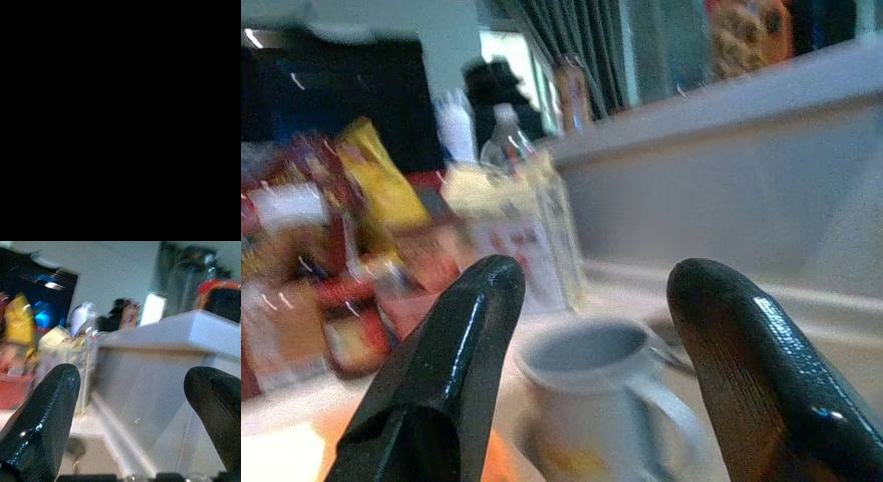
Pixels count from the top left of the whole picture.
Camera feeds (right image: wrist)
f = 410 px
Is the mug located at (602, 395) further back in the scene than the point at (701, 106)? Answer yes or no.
No.
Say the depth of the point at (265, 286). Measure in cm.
The distance between the lens and the point at (265, 286) is 43 cm.
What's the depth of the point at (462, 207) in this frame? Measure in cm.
The point at (462, 207) is at a depth of 53 cm.
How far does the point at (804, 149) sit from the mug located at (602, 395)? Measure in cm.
The mug located at (602, 395) and the point at (804, 149) are 28 cm apart.
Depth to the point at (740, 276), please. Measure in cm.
In this image, the depth of the point at (740, 276) is roughly 9 cm.
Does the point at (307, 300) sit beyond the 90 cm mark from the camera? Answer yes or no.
No.
